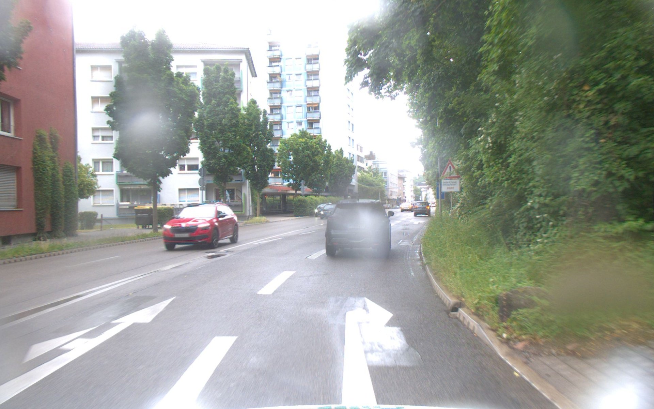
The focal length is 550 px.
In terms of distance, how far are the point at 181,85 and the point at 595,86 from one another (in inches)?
965

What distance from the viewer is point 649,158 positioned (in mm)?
7081

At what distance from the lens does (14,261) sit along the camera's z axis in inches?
663

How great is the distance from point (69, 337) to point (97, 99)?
1966 inches

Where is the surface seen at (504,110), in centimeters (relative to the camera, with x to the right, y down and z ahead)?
(315, -157, 1004)

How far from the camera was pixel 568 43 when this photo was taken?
6736 millimetres

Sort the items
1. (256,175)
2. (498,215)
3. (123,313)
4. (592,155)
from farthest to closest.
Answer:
(256,175) > (498,215) > (123,313) > (592,155)

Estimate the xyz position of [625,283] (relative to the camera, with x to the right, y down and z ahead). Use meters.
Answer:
(3.32, 0.88, 6.22)

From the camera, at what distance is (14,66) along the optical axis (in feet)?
51.6

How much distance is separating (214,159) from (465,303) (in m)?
33.4

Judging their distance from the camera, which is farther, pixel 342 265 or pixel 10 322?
pixel 342 265

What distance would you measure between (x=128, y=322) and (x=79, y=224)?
2313 cm

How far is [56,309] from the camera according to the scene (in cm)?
802

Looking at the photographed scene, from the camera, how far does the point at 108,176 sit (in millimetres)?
51163

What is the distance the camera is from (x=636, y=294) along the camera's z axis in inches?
230

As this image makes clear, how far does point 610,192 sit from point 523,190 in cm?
297

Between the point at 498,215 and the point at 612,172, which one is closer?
the point at 612,172

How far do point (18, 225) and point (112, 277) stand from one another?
13351mm

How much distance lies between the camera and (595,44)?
278 inches

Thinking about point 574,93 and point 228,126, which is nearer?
point 574,93

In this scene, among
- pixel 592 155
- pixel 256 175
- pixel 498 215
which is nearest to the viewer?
pixel 592 155

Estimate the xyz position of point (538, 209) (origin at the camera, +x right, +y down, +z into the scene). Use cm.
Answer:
(358, 13, 956)

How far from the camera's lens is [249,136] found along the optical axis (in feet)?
137
